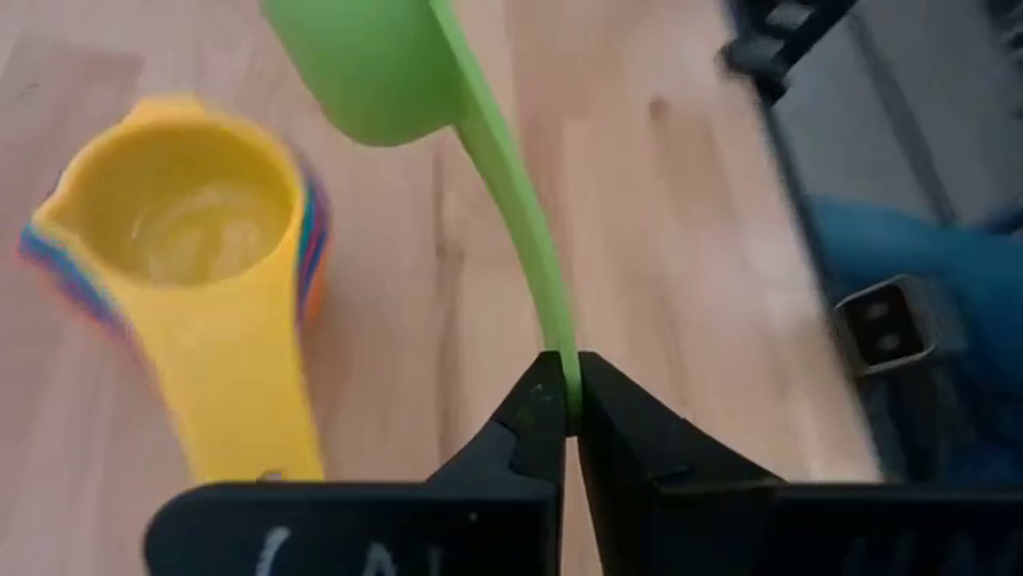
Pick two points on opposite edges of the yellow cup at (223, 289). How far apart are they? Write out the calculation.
Actual size ≈ 10.3 cm
Endpoints: (103, 133), (306, 395)
Size in pixels = √((306 - 103)² + (395 - 133)²) = 331 px
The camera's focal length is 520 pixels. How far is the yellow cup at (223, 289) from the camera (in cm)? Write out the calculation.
Distance from the camera = focal length · actual size / size in pixels = 520 · 10.3 / 331 = 16.2 cm
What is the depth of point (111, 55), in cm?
24.0
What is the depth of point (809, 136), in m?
1.75
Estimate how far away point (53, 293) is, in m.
0.19
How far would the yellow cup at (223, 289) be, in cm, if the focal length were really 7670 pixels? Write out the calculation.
Distance from the camera = focal length · actual size / size in pixels = 7670 · 10.3 / 331 = 238.7 cm
